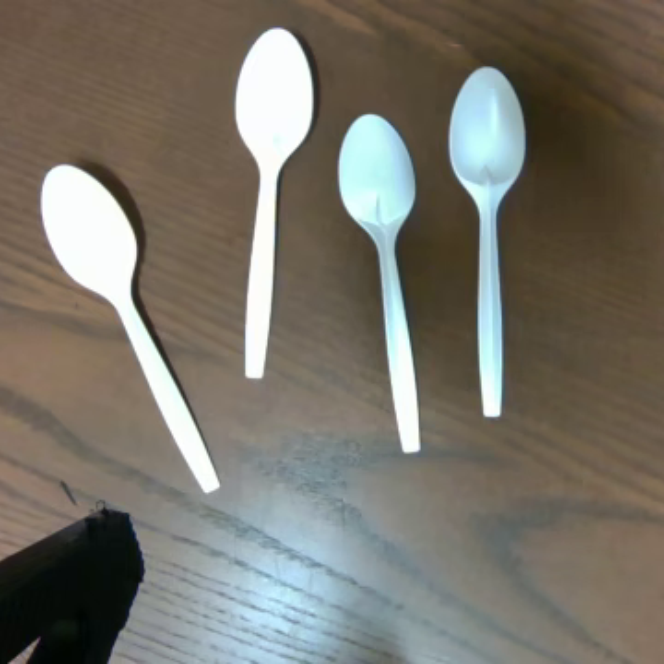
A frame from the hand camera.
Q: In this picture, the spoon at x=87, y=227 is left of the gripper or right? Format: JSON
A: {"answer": "left"}
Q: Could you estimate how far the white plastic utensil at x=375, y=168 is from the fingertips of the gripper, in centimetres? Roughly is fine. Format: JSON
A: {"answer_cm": 23}
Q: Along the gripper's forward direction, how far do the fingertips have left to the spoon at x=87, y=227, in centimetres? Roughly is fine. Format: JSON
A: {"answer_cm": 21}
